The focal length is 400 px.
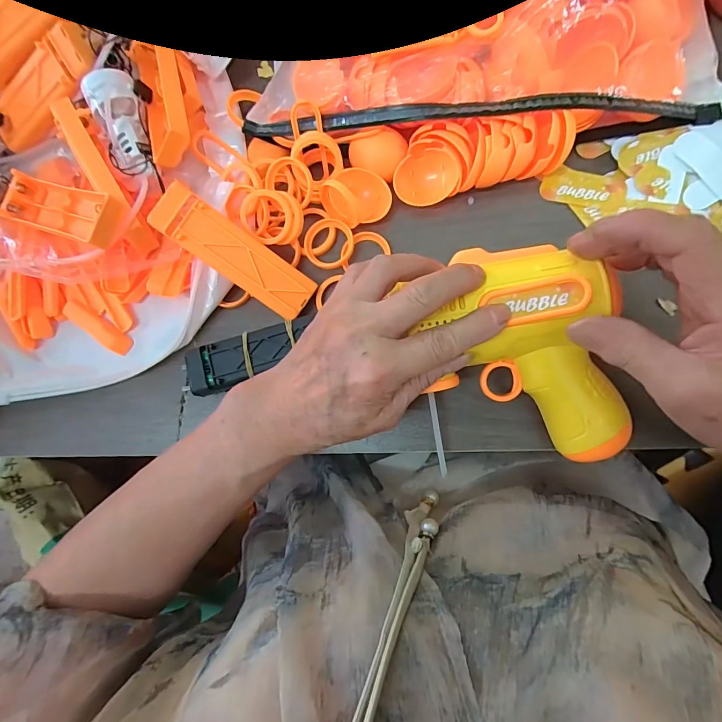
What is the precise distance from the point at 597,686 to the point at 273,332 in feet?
0.776

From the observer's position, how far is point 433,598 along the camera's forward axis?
6.85 inches

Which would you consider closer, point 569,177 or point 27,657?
point 27,657

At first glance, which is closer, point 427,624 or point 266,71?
point 427,624

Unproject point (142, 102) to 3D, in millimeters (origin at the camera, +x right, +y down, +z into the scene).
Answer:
(-155, -183, 281)

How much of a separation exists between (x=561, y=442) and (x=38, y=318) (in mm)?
383

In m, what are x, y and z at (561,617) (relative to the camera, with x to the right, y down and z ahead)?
(0.078, 0.100, 0.154)

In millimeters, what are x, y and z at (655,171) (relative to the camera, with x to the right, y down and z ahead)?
(189, -121, 254)

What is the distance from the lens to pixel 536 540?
0.718 ft

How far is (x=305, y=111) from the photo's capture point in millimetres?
265

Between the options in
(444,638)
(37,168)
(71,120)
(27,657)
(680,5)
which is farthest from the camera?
(37,168)

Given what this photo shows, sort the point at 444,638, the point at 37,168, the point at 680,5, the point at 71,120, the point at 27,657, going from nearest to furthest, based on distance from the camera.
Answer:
the point at 444,638 → the point at 27,657 → the point at 680,5 → the point at 71,120 → the point at 37,168

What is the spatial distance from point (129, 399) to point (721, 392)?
1.178 ft

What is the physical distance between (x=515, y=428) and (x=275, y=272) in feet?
0.620

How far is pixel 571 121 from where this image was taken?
0.243 metres

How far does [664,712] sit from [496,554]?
0.087 meters

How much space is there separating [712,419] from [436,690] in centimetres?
15.7

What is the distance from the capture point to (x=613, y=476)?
0.309 metres

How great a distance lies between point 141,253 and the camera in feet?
0.971

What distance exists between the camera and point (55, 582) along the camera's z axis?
22.1 cm

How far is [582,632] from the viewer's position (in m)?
0.151

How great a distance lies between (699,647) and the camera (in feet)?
0.484
